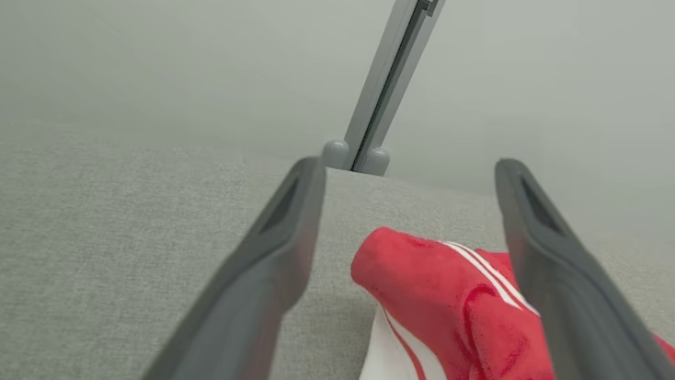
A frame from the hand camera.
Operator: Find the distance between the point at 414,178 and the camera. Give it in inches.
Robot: 29.9 in
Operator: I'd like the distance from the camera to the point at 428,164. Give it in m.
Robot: 0.747 m
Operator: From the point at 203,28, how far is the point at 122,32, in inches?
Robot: 3.6 in
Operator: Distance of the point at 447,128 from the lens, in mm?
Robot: 707 mm
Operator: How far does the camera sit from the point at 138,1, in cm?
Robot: 56.3 cm
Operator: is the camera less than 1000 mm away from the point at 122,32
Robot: yes
